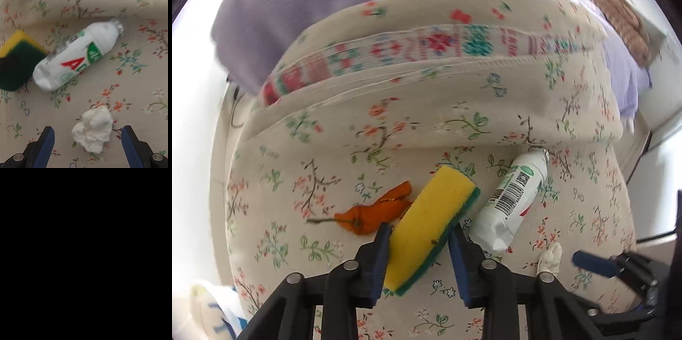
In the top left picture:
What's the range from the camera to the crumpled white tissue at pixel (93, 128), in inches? approx. 5.3 in
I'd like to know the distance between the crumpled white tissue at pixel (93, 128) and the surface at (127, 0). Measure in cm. approx. 15.4 cm
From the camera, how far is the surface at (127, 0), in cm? approx. 12.9 cm
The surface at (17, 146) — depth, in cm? approx. 17.7 cm
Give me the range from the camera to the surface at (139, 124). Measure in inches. approx. 4.8 in
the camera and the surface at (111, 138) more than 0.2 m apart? no
